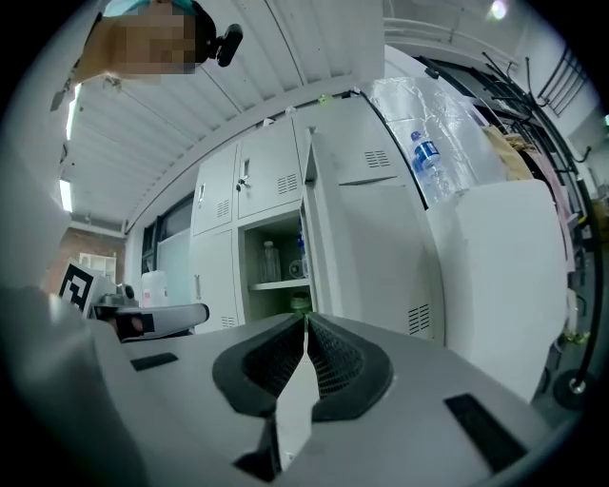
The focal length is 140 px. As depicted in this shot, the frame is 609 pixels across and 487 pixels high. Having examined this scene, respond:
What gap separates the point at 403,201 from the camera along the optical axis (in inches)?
12.80

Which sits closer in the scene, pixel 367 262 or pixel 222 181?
pixel 367 262

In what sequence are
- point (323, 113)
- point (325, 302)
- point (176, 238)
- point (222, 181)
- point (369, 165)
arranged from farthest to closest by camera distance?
1. point (176, 238)
2. point (222, 181)
3. point (323, 113)
4. point (369, 165)
5. point (325, 302)

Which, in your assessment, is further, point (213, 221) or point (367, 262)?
point (213, 221)

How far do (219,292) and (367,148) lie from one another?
703 millimetres

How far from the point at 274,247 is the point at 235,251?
0.187 metres

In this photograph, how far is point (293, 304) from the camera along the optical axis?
53.4cm

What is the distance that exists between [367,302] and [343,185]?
0.997 feet

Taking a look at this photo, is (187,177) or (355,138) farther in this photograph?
(187,177)

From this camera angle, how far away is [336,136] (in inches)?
15.98

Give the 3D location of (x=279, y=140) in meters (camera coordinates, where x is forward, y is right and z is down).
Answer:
(0.499, -0.105, -0.409)

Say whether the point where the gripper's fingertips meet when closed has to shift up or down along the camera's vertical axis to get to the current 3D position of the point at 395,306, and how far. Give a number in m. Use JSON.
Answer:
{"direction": "down", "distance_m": 0.090}

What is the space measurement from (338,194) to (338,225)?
0.126ft

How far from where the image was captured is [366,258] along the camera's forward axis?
0.290m

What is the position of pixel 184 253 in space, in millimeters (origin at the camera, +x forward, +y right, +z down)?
(1713, -1750, 154)

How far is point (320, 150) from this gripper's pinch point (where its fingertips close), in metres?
0.189

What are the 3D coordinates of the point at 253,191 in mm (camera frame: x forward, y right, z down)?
(492, -190, -187)

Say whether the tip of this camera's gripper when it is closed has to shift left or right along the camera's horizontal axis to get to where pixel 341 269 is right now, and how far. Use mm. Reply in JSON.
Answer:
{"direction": "right", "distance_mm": 44}

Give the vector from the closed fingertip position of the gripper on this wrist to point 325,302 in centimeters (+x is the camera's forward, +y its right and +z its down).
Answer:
(12.7, 4.2, 5.0)

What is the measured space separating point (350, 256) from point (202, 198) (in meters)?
0.744

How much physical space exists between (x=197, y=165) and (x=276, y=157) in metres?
1.720

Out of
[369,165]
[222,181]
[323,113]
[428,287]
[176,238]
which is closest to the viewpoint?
[428,287]

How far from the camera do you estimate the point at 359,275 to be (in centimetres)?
28.2

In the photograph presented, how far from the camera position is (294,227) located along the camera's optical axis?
0.585m

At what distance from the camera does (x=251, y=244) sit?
541 mm

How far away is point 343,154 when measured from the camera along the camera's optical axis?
38.9 centimetres

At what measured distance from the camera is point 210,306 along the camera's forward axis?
0.476 meters
